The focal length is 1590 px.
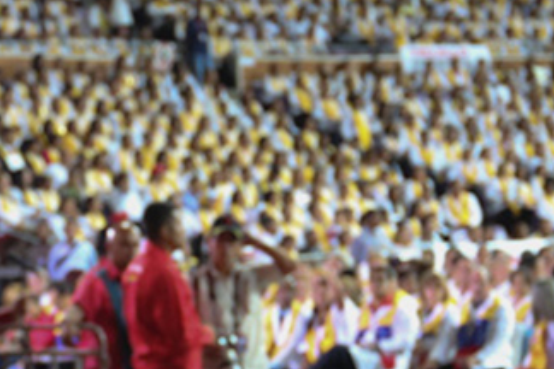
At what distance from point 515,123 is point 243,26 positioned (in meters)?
4.25

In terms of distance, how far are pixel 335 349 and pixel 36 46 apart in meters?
9.73

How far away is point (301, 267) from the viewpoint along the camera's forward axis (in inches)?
474

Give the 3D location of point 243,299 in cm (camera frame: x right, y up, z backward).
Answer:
(-19, -64, -882)

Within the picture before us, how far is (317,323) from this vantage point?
38.6 feet

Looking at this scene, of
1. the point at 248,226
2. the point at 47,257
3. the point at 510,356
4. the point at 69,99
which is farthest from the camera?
the point at 69,99

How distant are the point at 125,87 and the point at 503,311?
9.09 m

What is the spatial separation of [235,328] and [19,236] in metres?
5.40

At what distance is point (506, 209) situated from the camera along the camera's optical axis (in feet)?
62.7

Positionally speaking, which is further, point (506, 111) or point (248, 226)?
point (506, 111)

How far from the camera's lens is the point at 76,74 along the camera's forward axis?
19.9 meters

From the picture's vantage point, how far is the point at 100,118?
18513 millimetres

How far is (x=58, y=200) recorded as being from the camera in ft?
51.4

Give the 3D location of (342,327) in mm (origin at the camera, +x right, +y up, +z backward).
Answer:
(479, -1039, -11530)

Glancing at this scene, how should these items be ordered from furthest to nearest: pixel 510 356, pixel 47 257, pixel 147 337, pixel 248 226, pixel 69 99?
pixel 69 99, pixel 248 226, pixel 47 257, pixel 510 356, pixel 147 337

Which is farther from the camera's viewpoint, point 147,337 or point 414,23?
point 414,23

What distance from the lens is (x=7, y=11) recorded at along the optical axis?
21106 mm

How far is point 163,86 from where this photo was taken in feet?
66.3

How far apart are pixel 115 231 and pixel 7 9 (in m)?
13.5

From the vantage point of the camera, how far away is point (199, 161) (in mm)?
17911

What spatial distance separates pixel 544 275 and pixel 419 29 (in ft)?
42.8

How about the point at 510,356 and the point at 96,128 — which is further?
the point at 96,128

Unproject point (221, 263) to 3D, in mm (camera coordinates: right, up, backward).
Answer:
(-301, -432, -8623)
